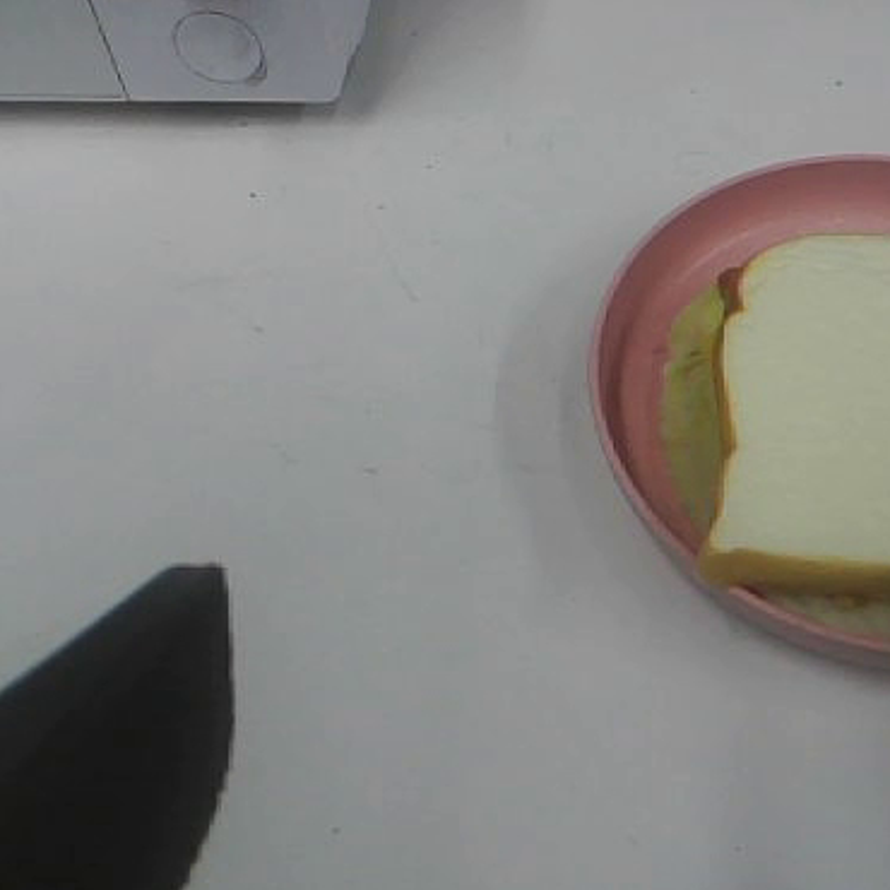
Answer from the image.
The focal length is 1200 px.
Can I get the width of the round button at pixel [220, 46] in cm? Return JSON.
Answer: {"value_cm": 3.5}
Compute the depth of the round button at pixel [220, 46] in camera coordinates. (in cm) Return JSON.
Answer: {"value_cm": 50.0}
